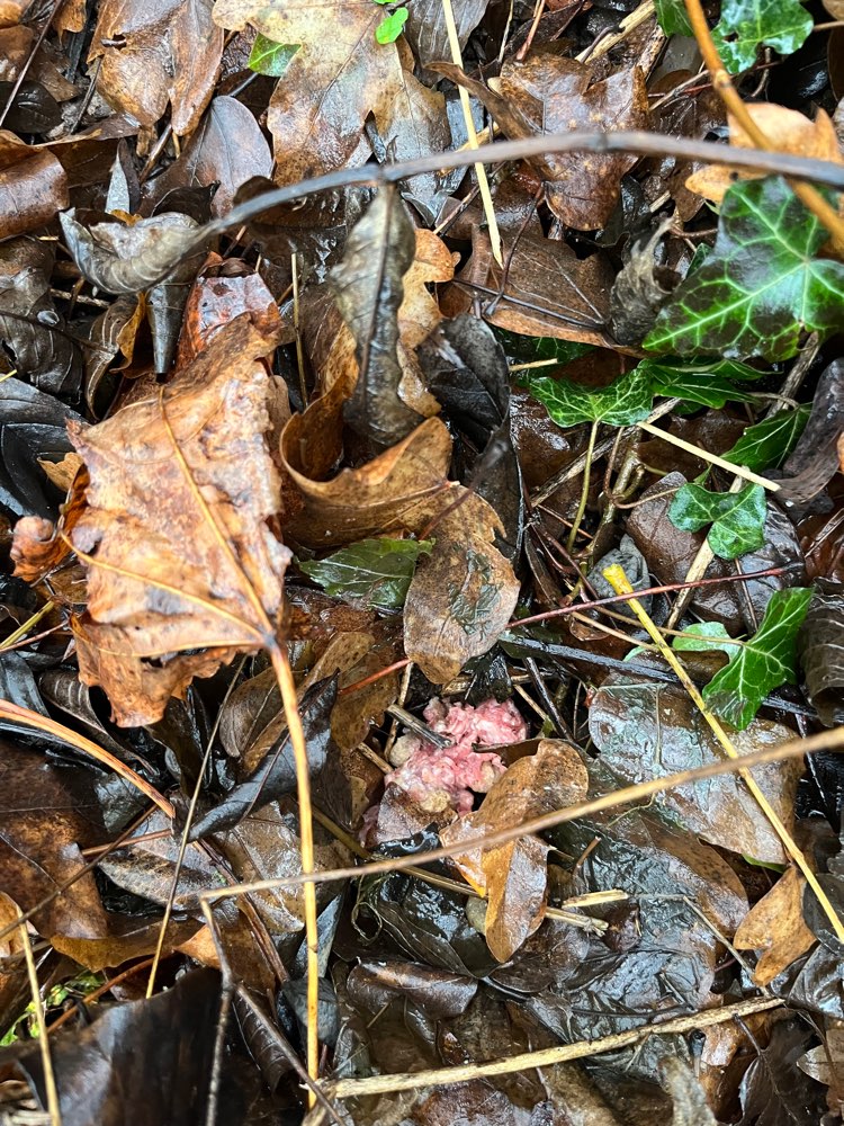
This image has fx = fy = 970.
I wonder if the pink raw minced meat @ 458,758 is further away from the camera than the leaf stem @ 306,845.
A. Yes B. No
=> A
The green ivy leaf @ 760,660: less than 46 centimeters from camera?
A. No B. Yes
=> B
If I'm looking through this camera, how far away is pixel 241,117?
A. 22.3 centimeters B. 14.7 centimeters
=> A
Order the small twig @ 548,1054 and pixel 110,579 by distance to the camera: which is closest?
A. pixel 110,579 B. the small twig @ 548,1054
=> A
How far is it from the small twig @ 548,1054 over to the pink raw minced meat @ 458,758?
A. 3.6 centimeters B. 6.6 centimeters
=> B
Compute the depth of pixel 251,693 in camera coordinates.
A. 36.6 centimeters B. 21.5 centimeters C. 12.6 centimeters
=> B
